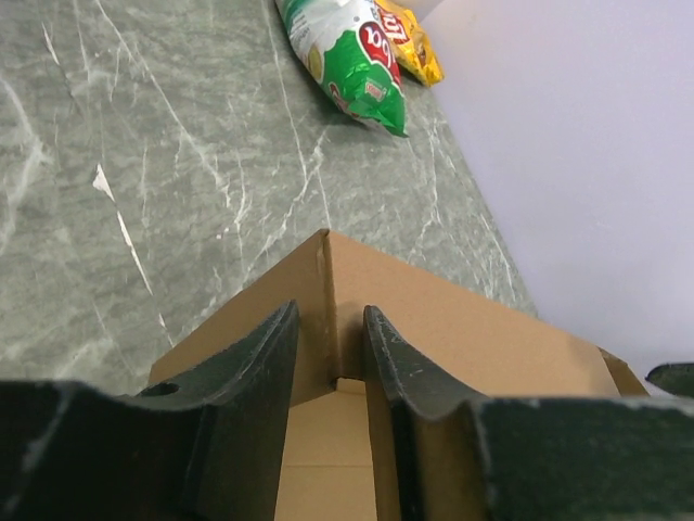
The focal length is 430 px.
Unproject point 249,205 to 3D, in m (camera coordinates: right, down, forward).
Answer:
(-0.085, -0.051, 0.377)

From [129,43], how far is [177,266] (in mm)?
198

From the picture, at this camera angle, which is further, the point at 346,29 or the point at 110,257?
the point at 346,29

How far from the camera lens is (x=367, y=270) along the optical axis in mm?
167

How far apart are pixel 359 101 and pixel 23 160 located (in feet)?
0.932

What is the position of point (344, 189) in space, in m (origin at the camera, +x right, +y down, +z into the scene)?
(-0.001, -0.083, 0.478)

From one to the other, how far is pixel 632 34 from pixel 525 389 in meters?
0.630

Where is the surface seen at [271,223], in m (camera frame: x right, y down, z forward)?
(-0.067, -0.037, 0.387)

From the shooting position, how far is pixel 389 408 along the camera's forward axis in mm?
64

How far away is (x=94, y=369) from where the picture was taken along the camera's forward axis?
251 mm

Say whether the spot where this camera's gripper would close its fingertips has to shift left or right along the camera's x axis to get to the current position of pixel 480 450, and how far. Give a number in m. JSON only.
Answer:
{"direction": "right", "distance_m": 0.016}

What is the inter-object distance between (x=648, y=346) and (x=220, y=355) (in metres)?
0.765

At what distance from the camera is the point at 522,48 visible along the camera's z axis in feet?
2.238

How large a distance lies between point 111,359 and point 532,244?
0.675 m

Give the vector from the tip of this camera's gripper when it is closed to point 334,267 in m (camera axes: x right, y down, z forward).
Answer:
(0.002, -0.016, 0.007)

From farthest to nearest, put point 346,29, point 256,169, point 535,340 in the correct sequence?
1. point 346,29
2. point 256,169
3. point 535,340

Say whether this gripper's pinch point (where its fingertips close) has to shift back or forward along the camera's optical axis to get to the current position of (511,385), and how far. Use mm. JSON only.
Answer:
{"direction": "forward", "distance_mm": 47}

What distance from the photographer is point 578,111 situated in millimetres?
650

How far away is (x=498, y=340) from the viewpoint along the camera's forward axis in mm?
207

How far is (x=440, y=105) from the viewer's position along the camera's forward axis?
2.503ft

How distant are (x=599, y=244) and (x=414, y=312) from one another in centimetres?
62.6

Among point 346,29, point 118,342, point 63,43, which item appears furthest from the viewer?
point 346,29

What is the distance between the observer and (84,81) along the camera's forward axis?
311 millimetres

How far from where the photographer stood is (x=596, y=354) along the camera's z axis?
295mm

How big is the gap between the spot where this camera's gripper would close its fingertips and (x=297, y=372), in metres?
0.024

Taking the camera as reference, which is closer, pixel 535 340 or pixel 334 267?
pixel 334 267

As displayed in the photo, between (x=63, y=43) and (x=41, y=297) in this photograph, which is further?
(x=63, y=43)
